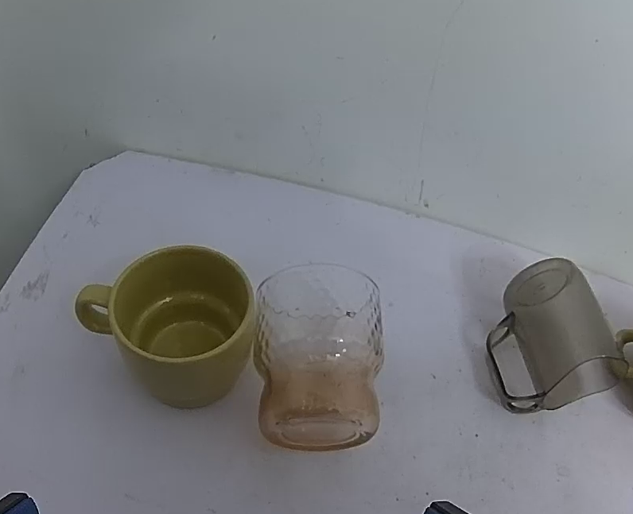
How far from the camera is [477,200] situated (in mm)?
489

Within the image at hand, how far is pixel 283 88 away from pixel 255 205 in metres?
0.108

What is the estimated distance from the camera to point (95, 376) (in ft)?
1.315

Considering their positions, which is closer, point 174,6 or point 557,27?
point 557,27

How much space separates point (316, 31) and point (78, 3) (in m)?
0.202

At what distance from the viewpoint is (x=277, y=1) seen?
15.96 inches

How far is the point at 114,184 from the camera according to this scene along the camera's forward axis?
52.6cm

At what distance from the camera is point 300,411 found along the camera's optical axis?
0.339 m

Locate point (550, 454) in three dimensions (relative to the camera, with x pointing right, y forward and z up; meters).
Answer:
(0.172, 0.389, -0.135)

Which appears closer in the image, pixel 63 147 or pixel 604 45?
pixel 604 45

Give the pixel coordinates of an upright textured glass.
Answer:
[316, 356]

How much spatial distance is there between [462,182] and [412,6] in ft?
0.511

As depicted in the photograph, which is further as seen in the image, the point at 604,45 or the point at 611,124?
the point at 611,124

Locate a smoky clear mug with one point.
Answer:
(551, 332)

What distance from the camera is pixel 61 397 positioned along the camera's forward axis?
0.388 m

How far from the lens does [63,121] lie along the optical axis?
1.806ft

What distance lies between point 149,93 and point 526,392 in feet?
1.283

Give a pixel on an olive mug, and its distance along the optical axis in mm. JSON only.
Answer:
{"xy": [183, 323], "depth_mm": 409}

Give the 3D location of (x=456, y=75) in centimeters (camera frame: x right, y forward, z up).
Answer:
(10.3, 41.2, 13.3)

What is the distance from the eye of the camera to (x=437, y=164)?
475 millimetres
